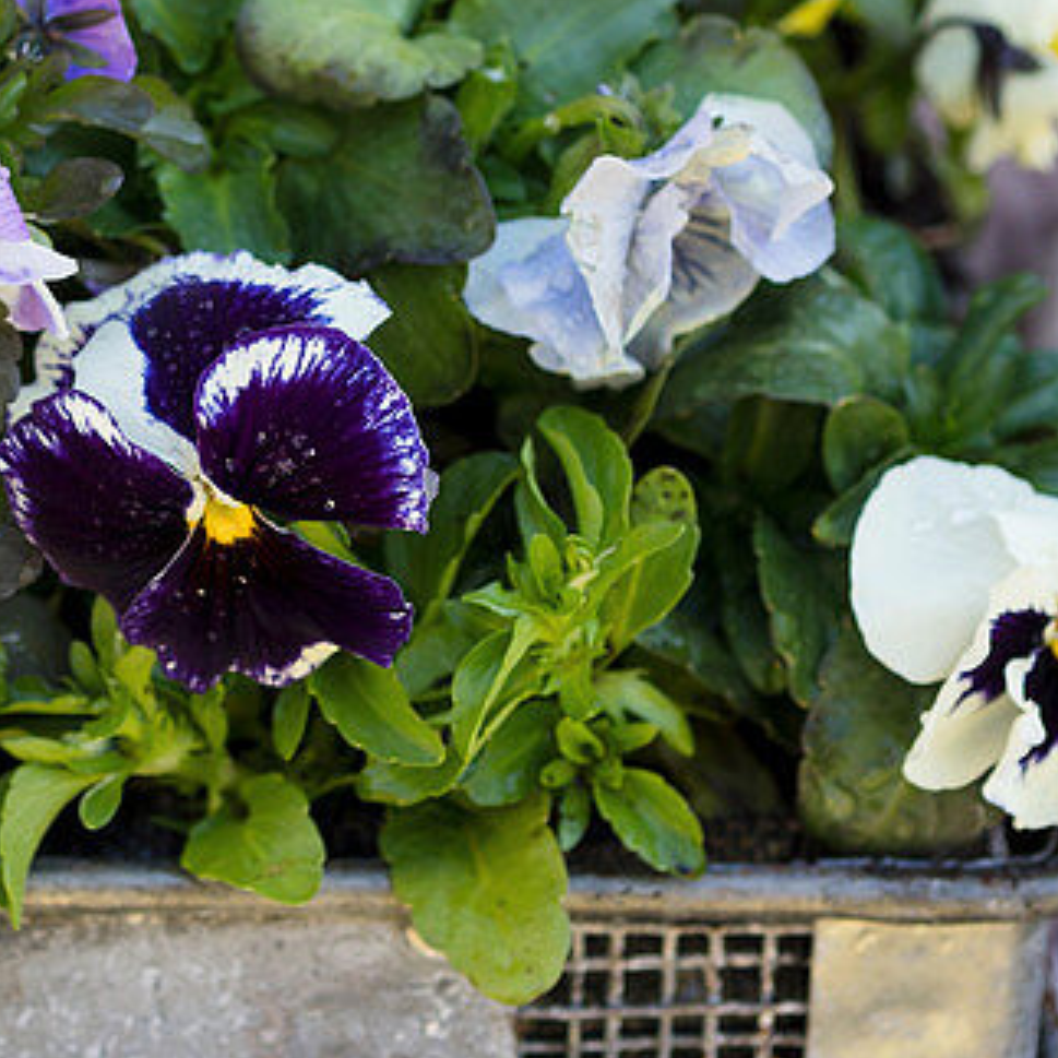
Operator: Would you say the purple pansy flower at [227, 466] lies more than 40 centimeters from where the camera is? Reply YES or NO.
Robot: YES.
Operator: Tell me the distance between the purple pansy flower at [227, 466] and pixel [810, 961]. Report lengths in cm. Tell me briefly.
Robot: I'd say 13.7 centimeters.
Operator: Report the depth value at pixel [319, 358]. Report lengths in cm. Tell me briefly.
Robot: 79.6 centimeters or so.
